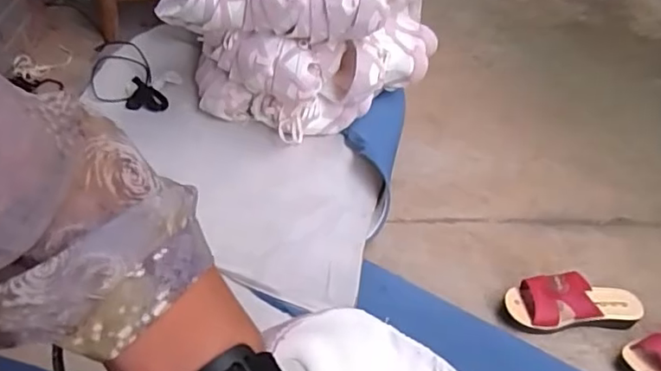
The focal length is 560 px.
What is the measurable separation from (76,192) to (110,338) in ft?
0.23

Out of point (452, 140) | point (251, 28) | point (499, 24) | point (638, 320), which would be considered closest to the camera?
point (638, 320)

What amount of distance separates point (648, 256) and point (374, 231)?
51.8cm

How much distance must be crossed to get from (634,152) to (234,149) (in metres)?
0.94

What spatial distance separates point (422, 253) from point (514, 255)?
0.17 m

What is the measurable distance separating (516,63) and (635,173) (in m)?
0.46

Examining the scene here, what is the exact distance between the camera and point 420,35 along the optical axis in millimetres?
1238

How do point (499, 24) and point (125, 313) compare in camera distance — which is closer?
point (125, 313)

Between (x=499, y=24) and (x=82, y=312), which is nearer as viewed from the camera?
(x=82, y=312)

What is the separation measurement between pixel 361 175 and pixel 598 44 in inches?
44.14

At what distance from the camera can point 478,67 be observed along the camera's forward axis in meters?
1.56

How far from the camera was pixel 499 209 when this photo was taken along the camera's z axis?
115.1 cm

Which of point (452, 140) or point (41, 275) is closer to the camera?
point (41, 275)

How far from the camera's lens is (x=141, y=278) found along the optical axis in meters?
0.25

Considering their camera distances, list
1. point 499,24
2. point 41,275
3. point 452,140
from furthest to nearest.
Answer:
point 499,24
point 452,140
point 41,275

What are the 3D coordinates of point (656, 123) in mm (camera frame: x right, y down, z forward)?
(833, -163, 1503)

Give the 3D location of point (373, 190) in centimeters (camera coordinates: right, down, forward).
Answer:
(7.9, 0.8, 107.5)

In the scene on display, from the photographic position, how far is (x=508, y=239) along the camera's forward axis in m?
1.09

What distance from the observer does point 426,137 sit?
1315 millimetres

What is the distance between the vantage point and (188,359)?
250 millimetres

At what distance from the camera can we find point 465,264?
1038mm

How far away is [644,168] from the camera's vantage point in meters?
1.33

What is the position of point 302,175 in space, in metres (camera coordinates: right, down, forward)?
(-0.058, -0.020, 1.120)
